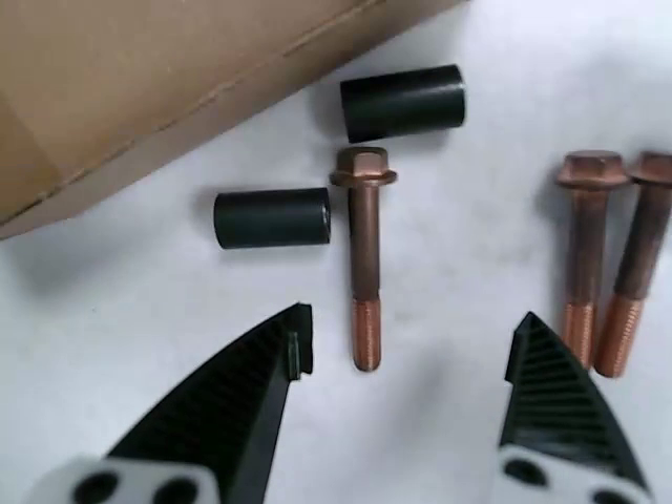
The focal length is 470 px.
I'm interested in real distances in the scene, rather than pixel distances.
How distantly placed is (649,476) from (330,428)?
0.411ft

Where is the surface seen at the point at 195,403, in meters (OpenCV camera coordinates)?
(-0.028, 0.030, 0.095)

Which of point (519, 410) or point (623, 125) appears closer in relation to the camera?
point (519, 410)

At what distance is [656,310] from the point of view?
16.8cm

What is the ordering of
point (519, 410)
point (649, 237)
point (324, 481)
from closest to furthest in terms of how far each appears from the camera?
point (519, 410) < point (649, 237) < point (324, 481)

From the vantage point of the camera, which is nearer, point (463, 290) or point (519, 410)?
point (519, 410)

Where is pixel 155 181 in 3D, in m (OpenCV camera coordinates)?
(-0.062, -0.024, 0.163)

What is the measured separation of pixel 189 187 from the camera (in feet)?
0.54

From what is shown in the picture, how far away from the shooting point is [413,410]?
17.9 cm

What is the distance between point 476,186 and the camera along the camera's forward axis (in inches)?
6.32

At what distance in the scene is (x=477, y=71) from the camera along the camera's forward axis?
0.15m

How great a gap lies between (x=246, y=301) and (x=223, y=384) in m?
0.07

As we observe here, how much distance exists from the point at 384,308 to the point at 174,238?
79mm

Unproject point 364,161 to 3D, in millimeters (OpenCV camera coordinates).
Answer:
(9, -28, 149)

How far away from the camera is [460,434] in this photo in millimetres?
180

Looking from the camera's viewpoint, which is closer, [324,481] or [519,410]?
[519,410]

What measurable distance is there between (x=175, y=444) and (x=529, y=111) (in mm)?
140

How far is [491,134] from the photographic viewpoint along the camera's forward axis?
0.16 m

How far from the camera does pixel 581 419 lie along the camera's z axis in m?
0.09

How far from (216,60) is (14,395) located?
0.15 metres

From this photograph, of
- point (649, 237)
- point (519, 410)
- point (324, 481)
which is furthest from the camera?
point (324, 481)

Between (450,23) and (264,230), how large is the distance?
0.09 m

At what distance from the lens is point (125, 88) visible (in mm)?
158
